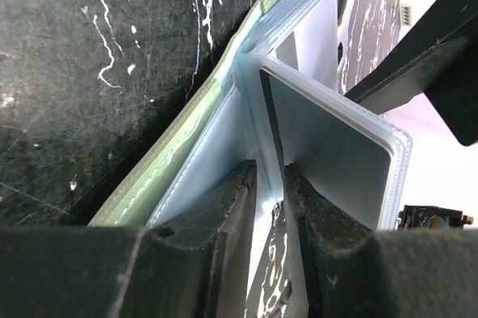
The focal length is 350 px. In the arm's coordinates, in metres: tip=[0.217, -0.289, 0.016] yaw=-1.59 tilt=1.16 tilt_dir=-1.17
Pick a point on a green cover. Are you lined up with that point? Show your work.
Green cover: pixel (178, 144)
Where the gripper would land if lowered vertically: (266, 169)
Gap right in the picture ≈ -0.050 m
Gap up in the picture ≈ 0.039 m
Picture right, in the arm's axes = (cos(yaw), sin(yaw)) = (cos(-1.59), sin(-1.59)) = (-0.019, -1.000)
Picture up, in the arm's axes = (-sin(yaw), cos(yaw)) = (1.000, -0.019)
Move = gap right × picture right + gap up × picture up = -0.050 × (-0.019, -1.000) + 0.039 × (1.000, -0.019) = (0.040, 0.049) m
New position = tip + move = (0.217, -0.289) + (0.040, 0.049) = (0.257, -0.240) m
Distance to move = √(0.040² + 0.049²) = 0.063 m
Lined up (within 0.02 m)? 0.063 ≥ 0.02, so no
